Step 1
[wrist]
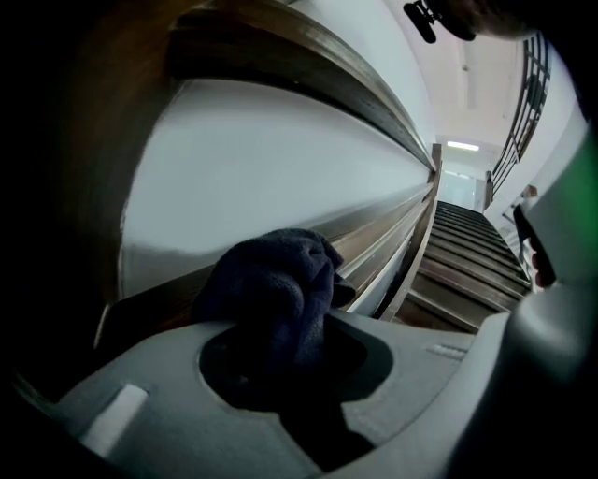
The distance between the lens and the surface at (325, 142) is 184 millimeters.
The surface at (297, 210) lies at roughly 192 millimeters from the camera.
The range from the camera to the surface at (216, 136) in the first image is 101 millimeters.
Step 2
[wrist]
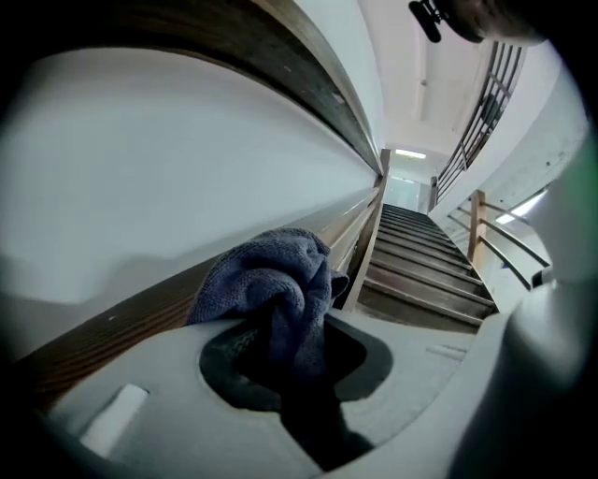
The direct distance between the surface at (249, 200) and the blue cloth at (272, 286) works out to 120 millimeters.
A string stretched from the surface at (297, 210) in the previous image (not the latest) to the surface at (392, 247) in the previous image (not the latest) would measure 427 millimeters.
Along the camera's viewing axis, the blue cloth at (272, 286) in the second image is 82 millimeters out.
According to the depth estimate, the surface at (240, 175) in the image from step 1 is 130 millimeters from the camera.
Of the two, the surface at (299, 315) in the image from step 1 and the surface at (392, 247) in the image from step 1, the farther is the surface at (392, 247) in the image from step 1.
